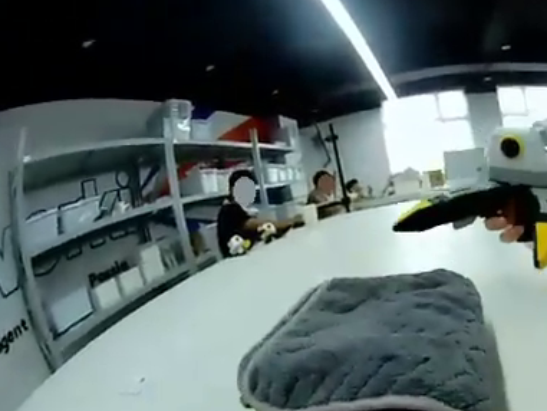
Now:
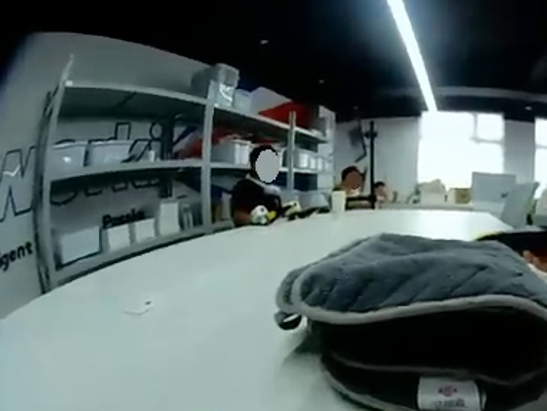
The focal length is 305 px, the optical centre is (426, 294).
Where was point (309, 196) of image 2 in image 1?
[285, 208]
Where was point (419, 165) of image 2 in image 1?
[389, 156]
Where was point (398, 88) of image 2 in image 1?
[352, 84]
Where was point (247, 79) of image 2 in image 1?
[201, 107]
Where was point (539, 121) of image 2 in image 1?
[501, 90]
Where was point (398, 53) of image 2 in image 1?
[344, 50]
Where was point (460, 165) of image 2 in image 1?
[429, 148]
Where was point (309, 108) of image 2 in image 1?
[269, 121]
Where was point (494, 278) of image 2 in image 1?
[397, 371]
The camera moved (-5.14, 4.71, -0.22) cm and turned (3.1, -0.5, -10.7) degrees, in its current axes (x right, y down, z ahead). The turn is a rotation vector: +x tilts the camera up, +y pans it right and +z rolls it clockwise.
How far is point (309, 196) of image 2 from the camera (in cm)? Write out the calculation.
Same point in image 1: (285, 208)
Lens distortion: too large to triangulate
Depth by eye ≈ 394.5 cm
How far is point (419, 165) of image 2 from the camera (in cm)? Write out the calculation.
Same point in image 1: (389, 156)
Lens distortion: too large to triangulate
Depth by eye ≈ 577.5 cm
